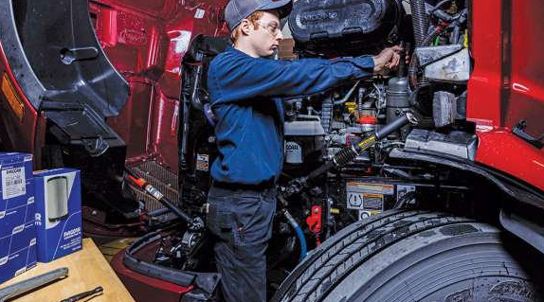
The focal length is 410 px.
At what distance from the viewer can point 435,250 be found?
1.19m

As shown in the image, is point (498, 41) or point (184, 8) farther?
point (184, 8)

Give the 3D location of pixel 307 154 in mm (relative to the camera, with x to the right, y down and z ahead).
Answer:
(204, 22, 2376)

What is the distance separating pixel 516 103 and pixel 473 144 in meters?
0.15

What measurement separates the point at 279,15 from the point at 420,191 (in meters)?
1.04

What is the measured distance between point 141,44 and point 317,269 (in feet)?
9.73

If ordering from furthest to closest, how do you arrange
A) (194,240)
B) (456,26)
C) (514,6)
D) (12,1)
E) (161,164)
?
(161,164) → (194,240) → (12,1) → (456,26) → (514,6)

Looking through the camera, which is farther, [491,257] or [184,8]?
[184,8]

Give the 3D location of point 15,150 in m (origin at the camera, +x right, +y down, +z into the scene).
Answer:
(-1.26, 0.00, 2.02)

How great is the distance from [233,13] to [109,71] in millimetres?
1018

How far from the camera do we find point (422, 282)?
118cm

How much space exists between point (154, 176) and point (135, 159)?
0.22 meters

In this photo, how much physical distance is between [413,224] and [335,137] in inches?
48.0

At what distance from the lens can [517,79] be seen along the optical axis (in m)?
1.11

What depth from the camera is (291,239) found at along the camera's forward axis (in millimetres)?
2415

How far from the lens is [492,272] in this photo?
1.18 meters

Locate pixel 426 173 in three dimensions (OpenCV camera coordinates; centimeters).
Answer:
(74, 11, 198)

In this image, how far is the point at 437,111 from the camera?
1.28 metres

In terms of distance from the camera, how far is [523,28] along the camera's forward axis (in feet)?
3.56

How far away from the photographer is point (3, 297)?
1.03m

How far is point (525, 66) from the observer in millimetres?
1098

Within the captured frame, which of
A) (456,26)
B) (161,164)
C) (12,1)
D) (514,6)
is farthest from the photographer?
(161,164)
